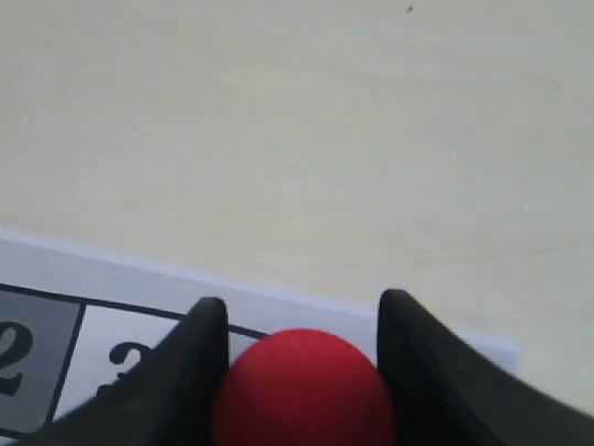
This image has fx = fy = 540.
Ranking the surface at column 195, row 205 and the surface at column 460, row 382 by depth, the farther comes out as the surface at column 195, row 205.
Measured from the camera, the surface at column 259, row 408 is 10.0 cm away.
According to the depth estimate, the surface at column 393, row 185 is 20.3 cm from the camera.
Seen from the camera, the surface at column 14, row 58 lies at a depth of 22.1 cm.
